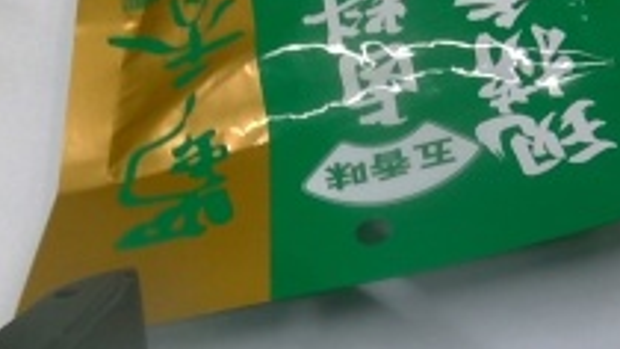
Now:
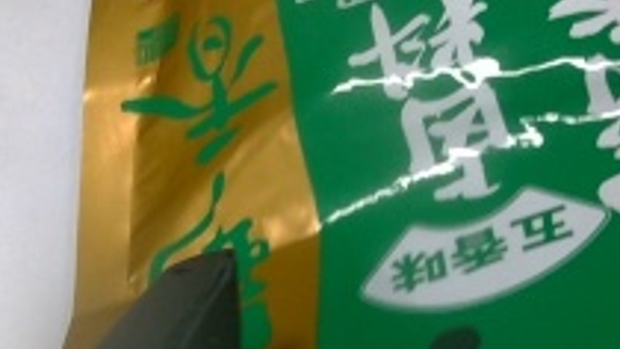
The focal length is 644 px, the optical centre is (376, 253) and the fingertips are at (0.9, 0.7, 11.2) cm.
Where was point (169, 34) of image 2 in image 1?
out of view
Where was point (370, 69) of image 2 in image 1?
[319, 28]
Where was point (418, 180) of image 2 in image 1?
[348, 109]
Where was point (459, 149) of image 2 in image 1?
[380, 89]
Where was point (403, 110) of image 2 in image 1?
[340, 59]
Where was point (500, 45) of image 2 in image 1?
[417, 20]
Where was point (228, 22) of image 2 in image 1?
out of view
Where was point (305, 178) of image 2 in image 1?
[261, 103]
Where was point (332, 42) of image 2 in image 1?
[290, 6]
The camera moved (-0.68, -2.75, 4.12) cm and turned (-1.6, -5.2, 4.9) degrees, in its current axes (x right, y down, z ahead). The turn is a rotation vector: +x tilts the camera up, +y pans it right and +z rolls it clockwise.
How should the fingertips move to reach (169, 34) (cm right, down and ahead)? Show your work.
Same point in image 1: out of view, so can't triangulate
Depth: about 16.4 cm
Right of the camera = (x - centre x) * depth / focal length = (169 - 376) * 16.4 / 644 = -5.3 cm
Down from the camera = (y - centre y) * depth / focal length = (34 - 253) * 16.4 / 644 = -5.6 cm
From the fingertips = (right, down, depth) - fingertips = (-5.3, -5.6, 16.4) - (0.9, 0.7, 11.2) = (-6.2, -6.3, 5.2) cm
Between the fingers? no
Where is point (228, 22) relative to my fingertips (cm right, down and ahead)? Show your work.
Same point in image 1: out of view, so can't triangulate
Depth: about 15.5 cm
Right of the camera = (x - centre x) * depth / focal length = (228 - 376) * 15.5 / 644 = -3.6 cm
Down from the camera = (y - centre y) * depth / focal length = (22 - 253) * 15.5 / 644 = -5.6 cm
From the fingertips = (right, down, depth) - fingertips = (-3.6, -5.6, 15.5) - (0.9, 0.7, 11.2) = (-4.5, -6.3, 4.3) cm
Between the fingers? no
